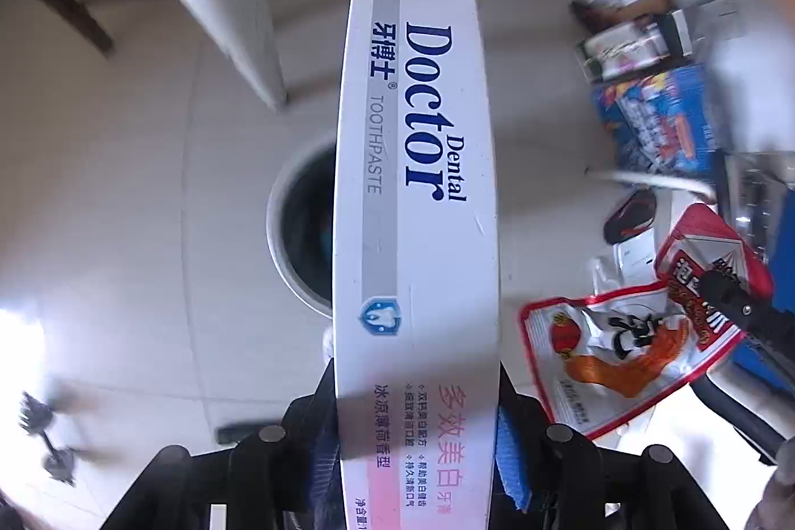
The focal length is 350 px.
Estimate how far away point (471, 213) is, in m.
0.094
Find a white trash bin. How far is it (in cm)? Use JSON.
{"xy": [296, 235], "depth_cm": 46.2}
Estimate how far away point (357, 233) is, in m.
0.090
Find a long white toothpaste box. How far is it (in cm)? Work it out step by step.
Pixel: (417, 206)
Opposite edges: (332, 271), (498, 271)
Span in the image = 498 − 332 = 166 px
Real span ≈ 4.5 cm
Depth = focal length × real span ÷ span in the image = 350 × 4.5 ÷ 166 = 9.5 cm
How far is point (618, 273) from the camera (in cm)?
86.5
